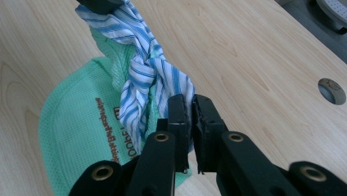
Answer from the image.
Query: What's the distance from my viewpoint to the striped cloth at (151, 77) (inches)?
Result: 4.0 inches.
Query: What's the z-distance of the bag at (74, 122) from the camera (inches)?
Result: 7.5 inches.
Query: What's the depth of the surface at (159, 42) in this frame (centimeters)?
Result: 26.6 centimeters.
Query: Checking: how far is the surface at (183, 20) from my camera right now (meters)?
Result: 0.295 meters.
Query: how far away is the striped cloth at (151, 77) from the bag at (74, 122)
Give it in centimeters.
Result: 13.6 centimeters.
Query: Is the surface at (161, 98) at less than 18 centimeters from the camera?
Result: Yes.
